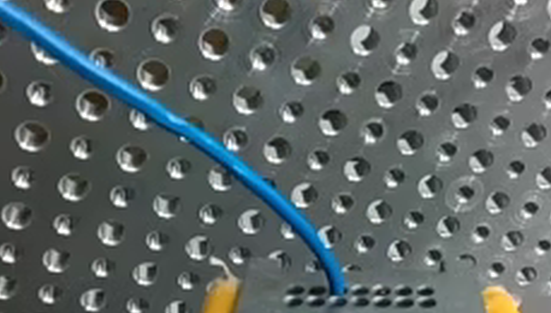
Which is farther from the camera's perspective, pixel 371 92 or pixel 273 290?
pixel 371 92

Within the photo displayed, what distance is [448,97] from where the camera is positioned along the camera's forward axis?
0.234 meters

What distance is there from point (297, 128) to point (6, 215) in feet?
0.309

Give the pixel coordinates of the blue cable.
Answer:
[140,99]

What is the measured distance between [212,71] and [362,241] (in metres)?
0.086

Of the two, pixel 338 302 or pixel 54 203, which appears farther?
pixel 54 203

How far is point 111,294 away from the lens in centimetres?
25.3

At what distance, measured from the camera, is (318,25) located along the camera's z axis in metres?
0.220

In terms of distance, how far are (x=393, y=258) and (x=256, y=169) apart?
6.5 cm

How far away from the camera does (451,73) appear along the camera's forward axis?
23.1 centimetres

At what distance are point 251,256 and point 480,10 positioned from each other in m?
0.112

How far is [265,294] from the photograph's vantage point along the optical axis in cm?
11.9

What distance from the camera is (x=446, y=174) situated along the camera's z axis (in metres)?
0.248

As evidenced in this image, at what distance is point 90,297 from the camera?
256mm

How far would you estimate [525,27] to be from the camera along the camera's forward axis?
0.741 ft

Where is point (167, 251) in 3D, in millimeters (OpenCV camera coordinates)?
(-36, 32, 248)

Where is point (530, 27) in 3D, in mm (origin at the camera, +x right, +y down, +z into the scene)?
(81, -41, 226)

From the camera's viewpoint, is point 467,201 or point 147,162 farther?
point 467,201
